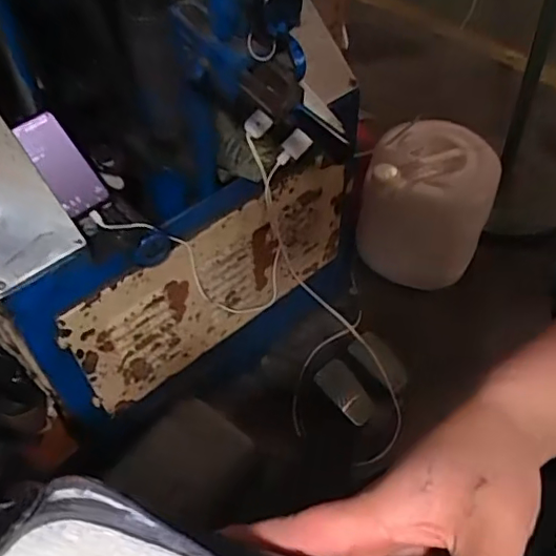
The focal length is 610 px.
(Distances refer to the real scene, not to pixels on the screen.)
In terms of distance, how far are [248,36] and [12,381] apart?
640 millimetres

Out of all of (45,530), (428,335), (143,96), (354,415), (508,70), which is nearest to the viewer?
(45,530)

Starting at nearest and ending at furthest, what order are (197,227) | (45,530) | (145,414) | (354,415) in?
1. (45,530)
2. (197,227)
3. (145,414)
4. (354,415)

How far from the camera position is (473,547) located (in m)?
0.235

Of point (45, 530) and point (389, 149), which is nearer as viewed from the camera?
point (45, 530)

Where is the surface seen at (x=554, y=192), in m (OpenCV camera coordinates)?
(0.871, -0.268, 1.875)

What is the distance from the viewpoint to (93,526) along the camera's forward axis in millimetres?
227

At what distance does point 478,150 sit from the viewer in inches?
54.87

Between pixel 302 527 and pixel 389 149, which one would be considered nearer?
pixel 302 527

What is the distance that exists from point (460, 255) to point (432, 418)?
42.1 cm

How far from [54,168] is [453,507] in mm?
753

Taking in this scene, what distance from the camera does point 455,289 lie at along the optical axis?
1530 mm

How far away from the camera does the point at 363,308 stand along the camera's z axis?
1460 millimetres

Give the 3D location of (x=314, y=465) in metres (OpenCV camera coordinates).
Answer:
(0.073, 0.365, 1.179)

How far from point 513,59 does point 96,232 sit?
1796 mm

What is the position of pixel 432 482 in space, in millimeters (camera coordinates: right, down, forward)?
(65, 86, 252)

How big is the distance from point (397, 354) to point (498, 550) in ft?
3.561

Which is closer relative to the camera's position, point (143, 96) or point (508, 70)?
point (143, 96)

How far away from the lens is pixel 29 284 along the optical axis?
2.518ft

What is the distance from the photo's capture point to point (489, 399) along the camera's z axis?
28.6cm

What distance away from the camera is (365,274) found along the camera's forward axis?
1.466 meters

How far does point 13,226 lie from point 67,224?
64mm

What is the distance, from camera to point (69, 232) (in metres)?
0.793
